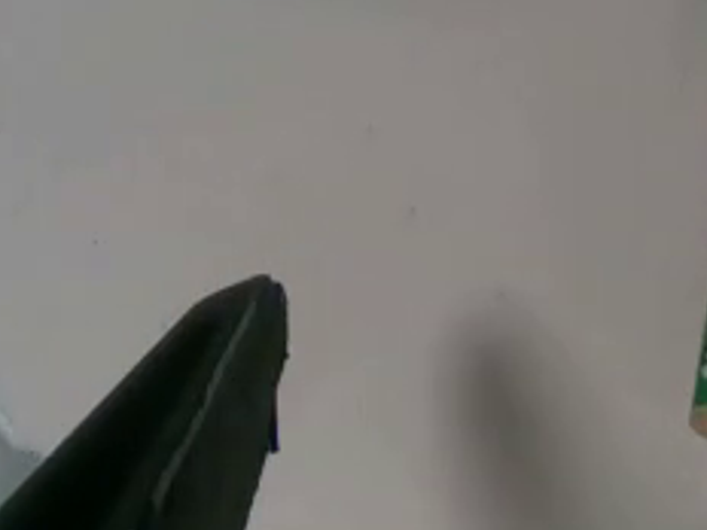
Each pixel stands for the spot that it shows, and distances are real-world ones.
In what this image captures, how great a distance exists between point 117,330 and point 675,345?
0.10m

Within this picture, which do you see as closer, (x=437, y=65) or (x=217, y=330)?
(x=217, y=330)

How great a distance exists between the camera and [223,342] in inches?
4.36

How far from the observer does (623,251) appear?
173 millimetres

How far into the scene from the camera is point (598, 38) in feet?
0.59

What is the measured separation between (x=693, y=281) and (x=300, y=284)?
0.07 m

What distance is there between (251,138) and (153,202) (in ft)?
0.07

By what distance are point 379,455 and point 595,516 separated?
40 mm

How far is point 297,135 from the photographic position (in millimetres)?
189

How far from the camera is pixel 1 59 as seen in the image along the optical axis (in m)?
0.20

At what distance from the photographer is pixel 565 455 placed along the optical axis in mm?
170

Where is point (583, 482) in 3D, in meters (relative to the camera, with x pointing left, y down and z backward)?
(-0.040, 0.038, -0.168)

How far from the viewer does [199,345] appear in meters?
0.11

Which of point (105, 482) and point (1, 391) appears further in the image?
point (1, 391)

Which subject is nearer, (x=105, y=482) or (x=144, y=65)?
(x=105, y=482)

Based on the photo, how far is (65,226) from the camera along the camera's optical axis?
0.20 metres

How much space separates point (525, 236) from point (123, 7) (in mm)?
85

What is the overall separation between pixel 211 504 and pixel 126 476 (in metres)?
0.01

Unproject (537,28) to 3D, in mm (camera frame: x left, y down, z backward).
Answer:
(-34, -43, -182)

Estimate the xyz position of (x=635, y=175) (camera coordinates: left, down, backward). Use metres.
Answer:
(-0.051, -0.016, -0.174)

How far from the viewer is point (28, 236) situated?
0.647 ft
